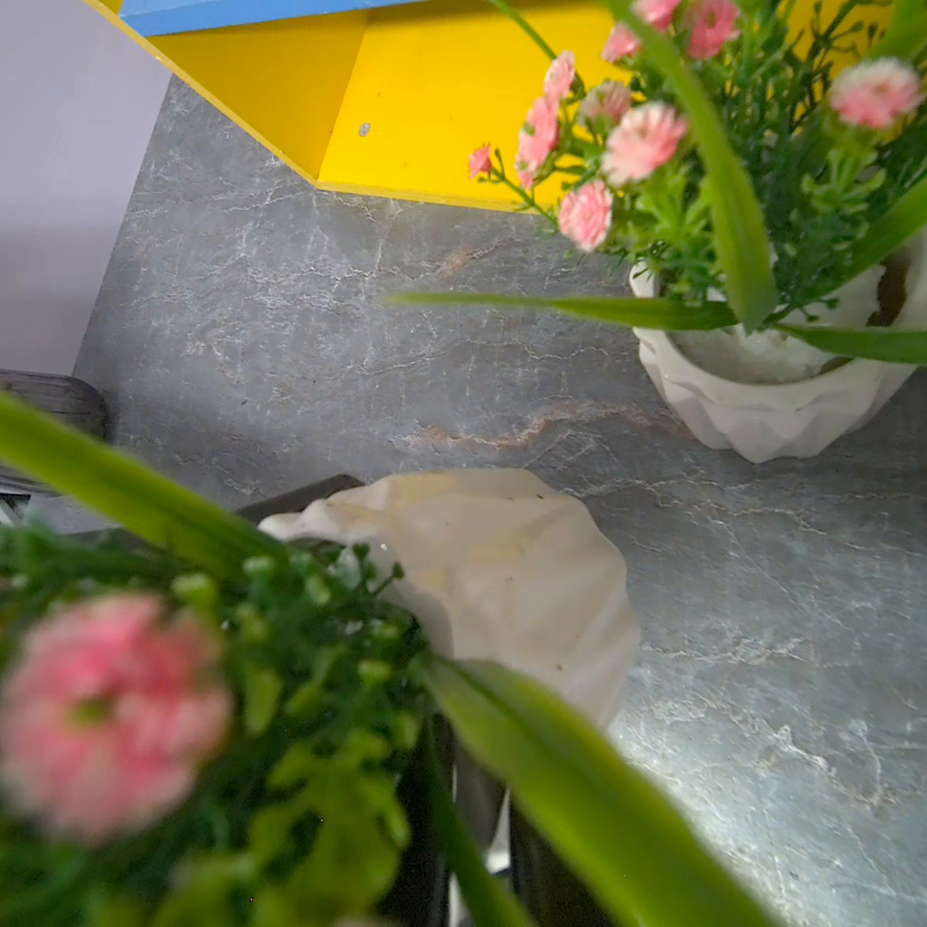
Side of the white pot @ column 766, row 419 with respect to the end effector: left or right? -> right
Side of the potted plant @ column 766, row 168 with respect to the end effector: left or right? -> right
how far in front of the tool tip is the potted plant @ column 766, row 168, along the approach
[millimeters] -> 37 mm
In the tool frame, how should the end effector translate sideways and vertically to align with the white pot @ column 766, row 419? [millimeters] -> right by 92 mm, up by 22 mm
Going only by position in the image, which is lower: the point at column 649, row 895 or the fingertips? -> the point at column 649, row 895
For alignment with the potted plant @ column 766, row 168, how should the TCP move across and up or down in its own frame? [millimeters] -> right by 49 mm, up by 88 mm
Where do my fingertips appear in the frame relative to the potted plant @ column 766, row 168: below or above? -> below
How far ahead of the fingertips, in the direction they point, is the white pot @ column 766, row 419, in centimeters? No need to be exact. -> 9 cm
